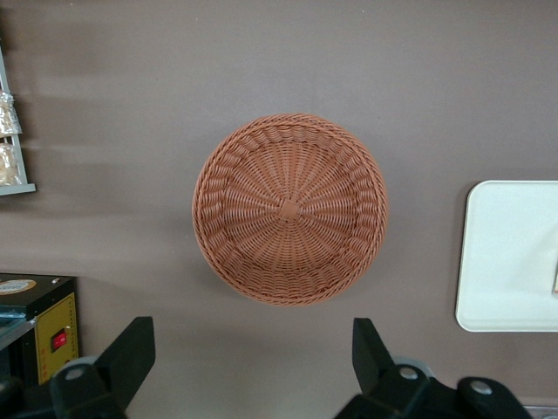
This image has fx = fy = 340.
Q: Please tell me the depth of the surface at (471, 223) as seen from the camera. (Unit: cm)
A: about 56.3 centimeters
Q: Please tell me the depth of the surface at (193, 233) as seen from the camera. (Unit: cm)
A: about 57.2 centimeters
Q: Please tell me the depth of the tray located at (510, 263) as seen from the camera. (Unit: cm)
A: about 57.6 centimeters
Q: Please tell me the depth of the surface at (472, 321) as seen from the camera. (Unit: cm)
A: about 59.2 centimeters
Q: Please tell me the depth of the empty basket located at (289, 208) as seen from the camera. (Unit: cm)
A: about 55.1 centimeters
